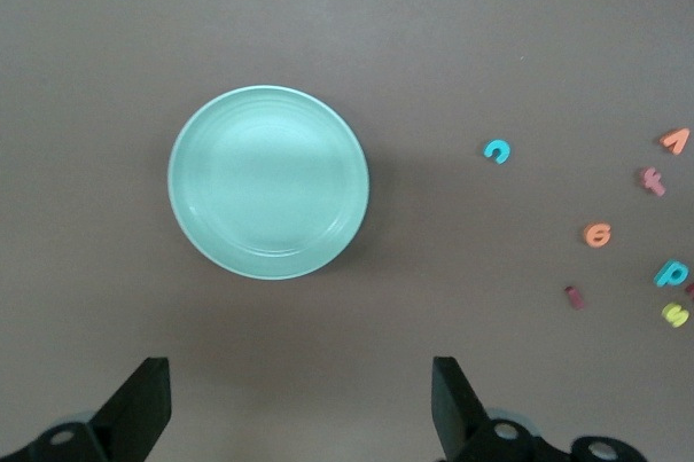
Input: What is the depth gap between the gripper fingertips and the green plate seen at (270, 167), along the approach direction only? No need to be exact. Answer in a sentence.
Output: Ignoring sideways offset, the green plate is ahead of the fingertips along the tool axis by 30 centimeters.
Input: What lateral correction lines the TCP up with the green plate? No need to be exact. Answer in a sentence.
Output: In the left-right direction, the green plate is displaced from the claw by 5 centimeters left.
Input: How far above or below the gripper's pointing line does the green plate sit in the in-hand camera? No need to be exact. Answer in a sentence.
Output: In the gripper's frame, the green plate sits relative to its pointing line, up or down, at 7 centimeters up.
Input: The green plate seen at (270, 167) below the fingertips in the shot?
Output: No.
